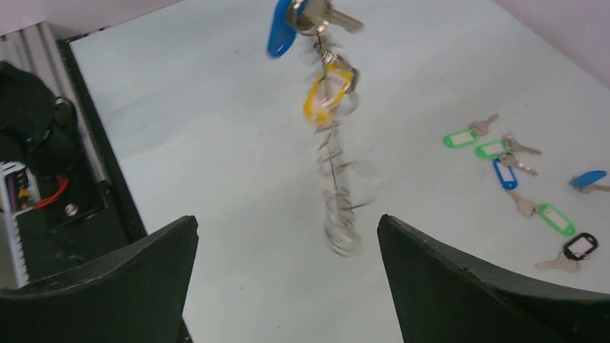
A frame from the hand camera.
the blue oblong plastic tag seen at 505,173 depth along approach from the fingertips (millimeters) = 210
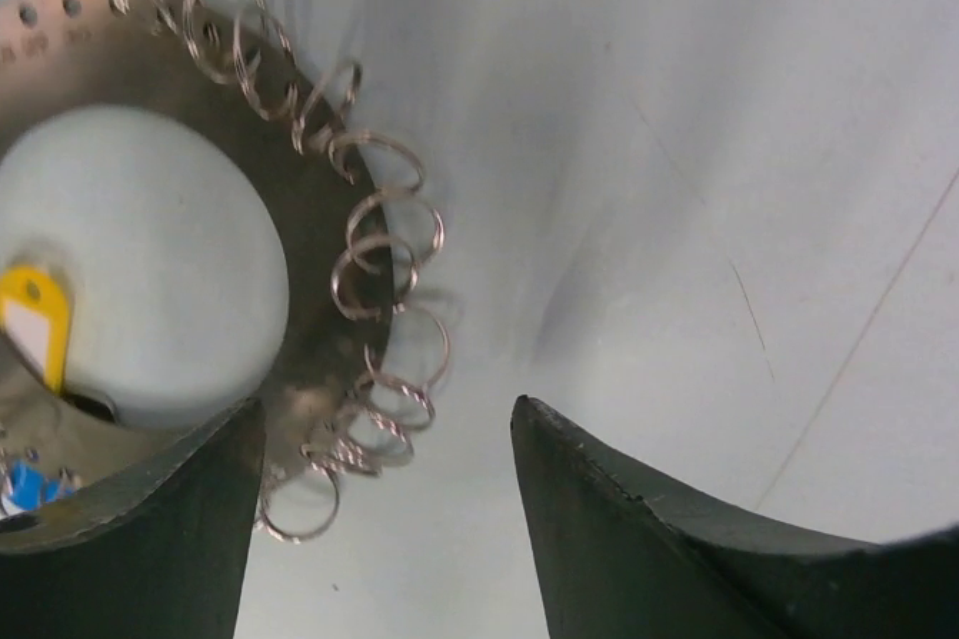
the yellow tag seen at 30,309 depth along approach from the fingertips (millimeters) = 34
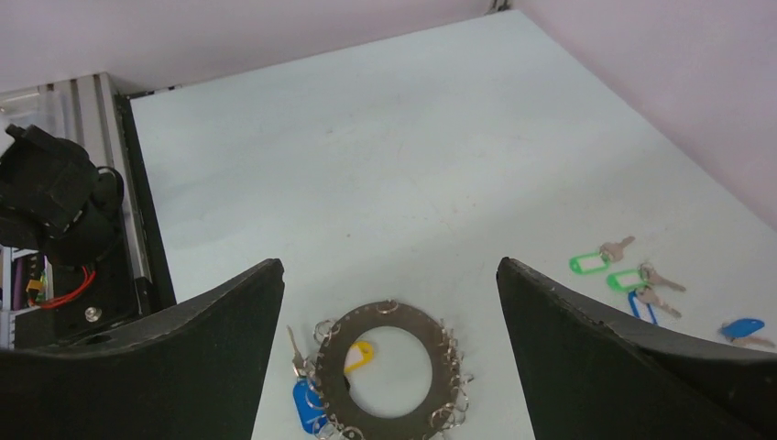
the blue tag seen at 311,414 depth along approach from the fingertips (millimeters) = 8
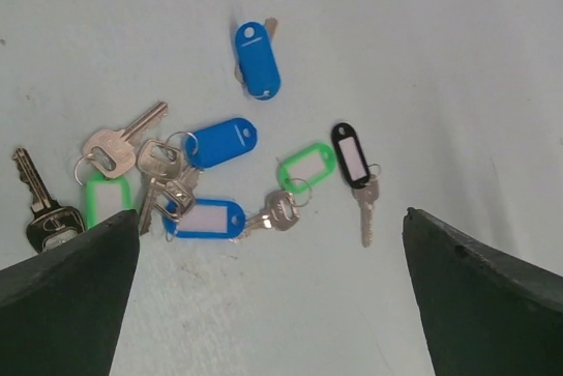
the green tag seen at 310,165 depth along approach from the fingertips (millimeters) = 109
